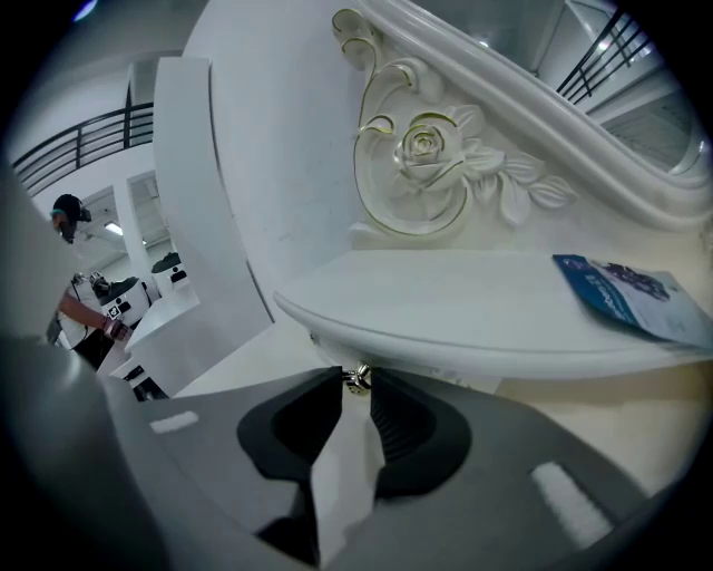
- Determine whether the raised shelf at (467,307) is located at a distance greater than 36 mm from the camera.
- Yes
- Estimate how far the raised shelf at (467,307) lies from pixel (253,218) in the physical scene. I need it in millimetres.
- Approximately 587 mm.
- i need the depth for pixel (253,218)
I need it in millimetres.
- I'd say 461 mm.
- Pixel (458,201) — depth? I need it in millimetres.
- About 130 mm from the camera.
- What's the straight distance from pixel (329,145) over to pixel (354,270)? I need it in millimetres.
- ~225 mm
